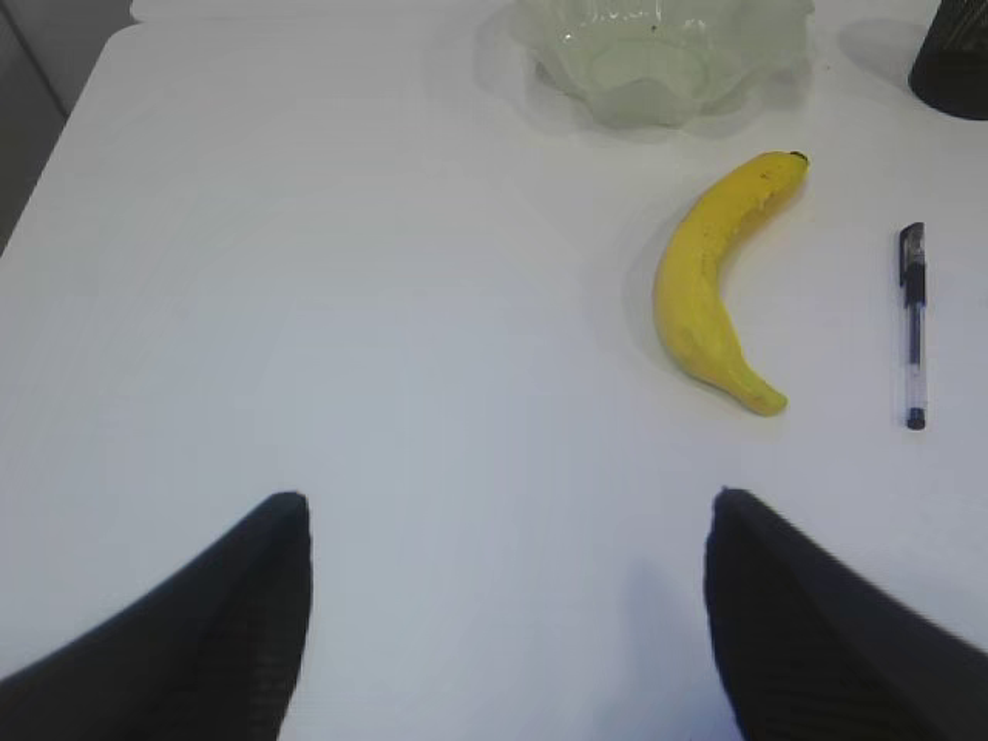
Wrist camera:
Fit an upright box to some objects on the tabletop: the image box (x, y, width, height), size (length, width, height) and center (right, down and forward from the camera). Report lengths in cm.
1. yellow banana: [653, 153, 156, 262], [18.5, 7.4, 4.0], [13.6, -6.2, 44.1] cm

